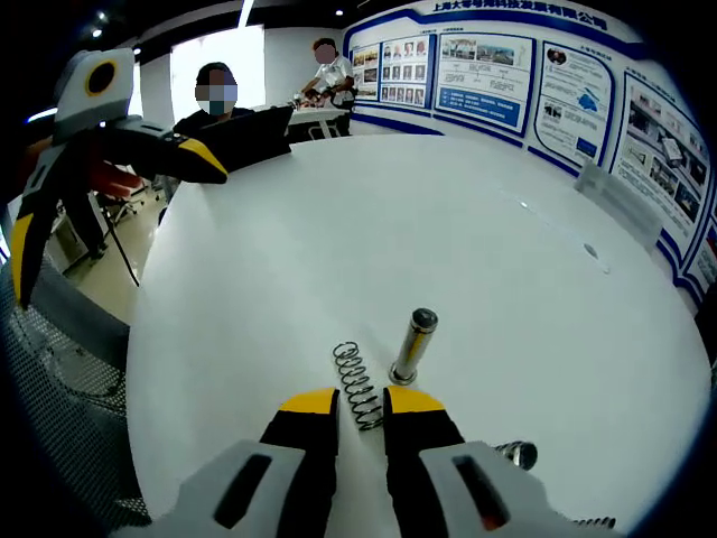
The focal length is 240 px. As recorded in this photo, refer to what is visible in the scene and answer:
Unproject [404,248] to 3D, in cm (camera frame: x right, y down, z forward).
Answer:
(4.1, -2.8, 22.4)

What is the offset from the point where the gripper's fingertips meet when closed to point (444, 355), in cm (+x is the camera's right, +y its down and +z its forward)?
(4.9, -1.1, 1.7)

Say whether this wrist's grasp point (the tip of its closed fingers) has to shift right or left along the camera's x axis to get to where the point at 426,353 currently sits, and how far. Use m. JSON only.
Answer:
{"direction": "right", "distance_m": 0.037}

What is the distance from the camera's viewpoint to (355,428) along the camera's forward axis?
0.109 metres

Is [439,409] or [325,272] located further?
[325,272]

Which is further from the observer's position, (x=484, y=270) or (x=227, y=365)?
(x=484, y=270)

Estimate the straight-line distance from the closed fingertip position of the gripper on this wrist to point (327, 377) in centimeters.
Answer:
2.5

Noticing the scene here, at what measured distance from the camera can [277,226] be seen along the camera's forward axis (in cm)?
24.7

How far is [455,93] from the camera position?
5.974 feet

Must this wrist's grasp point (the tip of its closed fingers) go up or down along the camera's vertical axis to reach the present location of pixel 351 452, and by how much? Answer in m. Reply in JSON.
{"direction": "down", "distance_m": 0.029}

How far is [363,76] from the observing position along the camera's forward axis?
113.34 inches

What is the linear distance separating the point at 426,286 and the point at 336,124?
2346 mm

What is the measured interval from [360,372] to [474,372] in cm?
7.4

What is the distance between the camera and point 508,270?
0.677 feet

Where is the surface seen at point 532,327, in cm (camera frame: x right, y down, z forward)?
(14.1, 4.2, 15.6)

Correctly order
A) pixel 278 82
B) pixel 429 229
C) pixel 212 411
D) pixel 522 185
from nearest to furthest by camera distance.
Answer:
pixel 212 411 < pixel 429 229 < pixel 522 185 < pixel 278 82

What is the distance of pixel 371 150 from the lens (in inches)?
19.81

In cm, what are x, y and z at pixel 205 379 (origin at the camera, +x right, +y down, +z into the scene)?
(-10.3, 6.7, 11.9)

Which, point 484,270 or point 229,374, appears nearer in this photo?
point 229,374

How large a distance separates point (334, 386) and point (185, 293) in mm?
159

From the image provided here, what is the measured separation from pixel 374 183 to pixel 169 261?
30.4 centimetres

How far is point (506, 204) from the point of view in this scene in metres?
0.331

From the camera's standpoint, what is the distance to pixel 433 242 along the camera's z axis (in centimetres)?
23.4

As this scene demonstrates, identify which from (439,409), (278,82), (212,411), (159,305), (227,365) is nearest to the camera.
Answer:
(439,409)

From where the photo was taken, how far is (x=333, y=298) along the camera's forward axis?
0.576 feet

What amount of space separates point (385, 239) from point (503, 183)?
14.84 inches

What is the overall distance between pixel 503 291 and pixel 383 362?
12.9 centimetres
